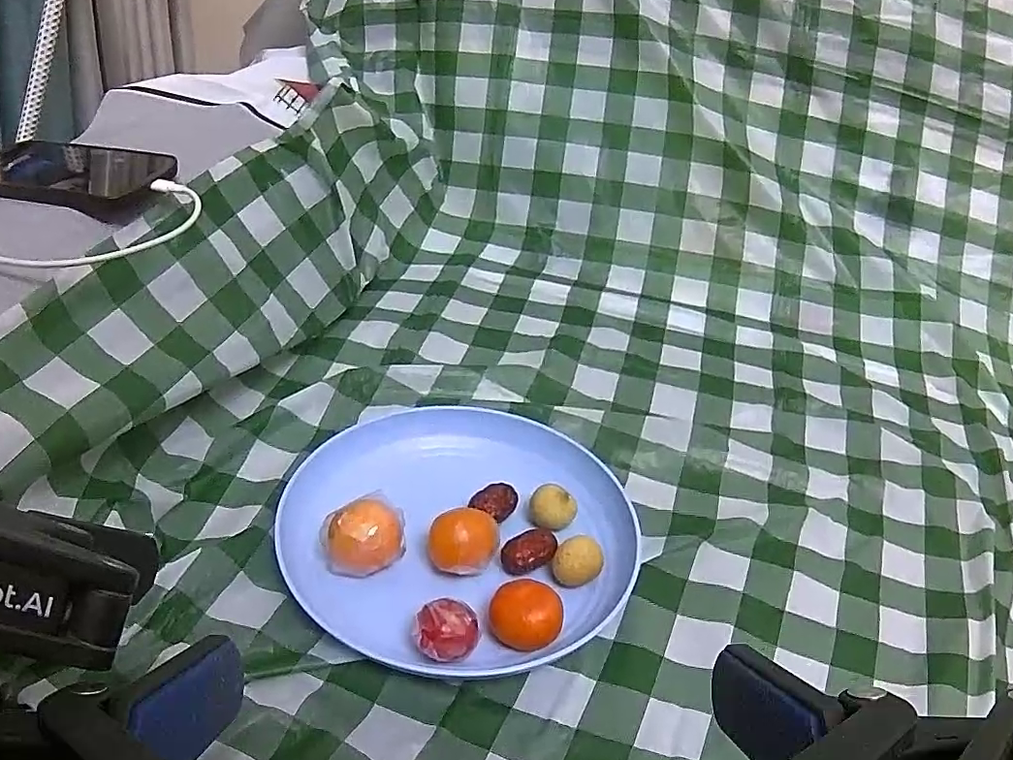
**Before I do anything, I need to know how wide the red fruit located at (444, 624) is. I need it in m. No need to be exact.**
0.03 m

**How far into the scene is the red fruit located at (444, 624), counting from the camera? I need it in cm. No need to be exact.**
34 cm

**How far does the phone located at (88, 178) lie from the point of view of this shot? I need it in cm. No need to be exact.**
40 cm

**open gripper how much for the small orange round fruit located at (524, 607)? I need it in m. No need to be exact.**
0.04 m

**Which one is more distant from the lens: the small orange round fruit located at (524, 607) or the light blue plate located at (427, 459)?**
the light blue plate

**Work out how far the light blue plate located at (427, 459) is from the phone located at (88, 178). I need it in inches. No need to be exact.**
12 in

